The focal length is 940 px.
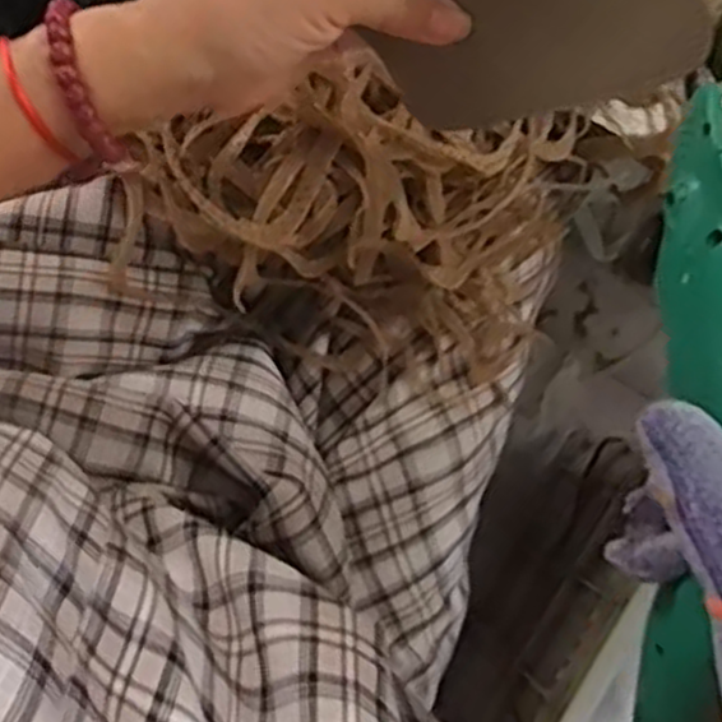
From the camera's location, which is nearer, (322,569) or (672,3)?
(672,3)

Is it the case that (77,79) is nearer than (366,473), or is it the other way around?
(77,79)

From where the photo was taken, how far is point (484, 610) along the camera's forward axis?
932 mm

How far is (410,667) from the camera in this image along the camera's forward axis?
48.2 centimetres

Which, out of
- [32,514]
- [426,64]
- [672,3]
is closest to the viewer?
[32,514]

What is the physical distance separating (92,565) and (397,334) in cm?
23.9

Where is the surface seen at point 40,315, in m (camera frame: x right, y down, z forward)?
(-0.146, -0.020, 0.415)

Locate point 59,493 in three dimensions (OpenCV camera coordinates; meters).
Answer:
(-0.087, 0.038, 0.272)

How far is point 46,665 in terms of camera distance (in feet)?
0.697

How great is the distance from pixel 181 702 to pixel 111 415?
0.523ft

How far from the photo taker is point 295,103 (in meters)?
0.409

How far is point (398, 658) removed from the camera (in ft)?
1.574

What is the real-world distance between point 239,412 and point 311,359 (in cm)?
5.8

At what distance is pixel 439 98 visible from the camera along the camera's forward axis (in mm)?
346

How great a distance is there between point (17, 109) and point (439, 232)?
201mm

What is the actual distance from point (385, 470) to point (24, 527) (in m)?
0.254

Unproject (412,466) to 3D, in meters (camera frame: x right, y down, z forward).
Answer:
(0.022, 0.048, 0.475)

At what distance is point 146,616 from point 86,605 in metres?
0.022

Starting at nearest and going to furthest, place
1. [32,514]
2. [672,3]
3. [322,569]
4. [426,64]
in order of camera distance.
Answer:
[32,514], [672,3], [426,64], [322,569]

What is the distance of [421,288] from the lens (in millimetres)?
456

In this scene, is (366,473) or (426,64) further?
(366,473)

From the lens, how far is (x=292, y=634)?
294 mm

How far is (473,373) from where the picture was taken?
0.483m
